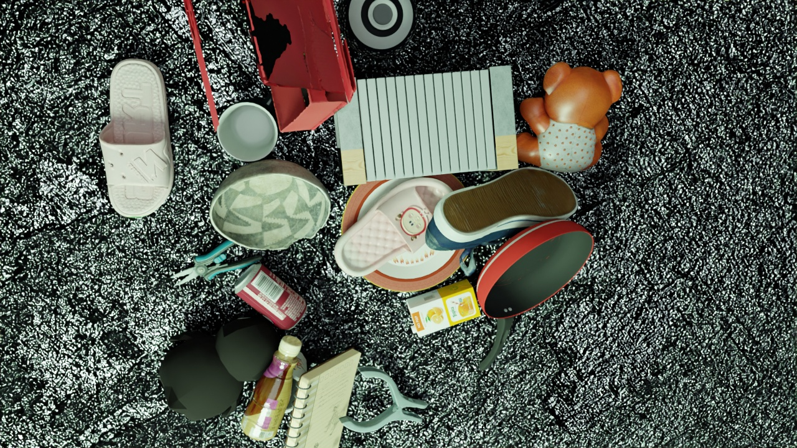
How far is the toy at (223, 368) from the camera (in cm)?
92.4
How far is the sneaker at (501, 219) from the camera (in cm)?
93.9
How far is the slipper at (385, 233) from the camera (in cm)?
92.3
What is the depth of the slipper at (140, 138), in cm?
84.8
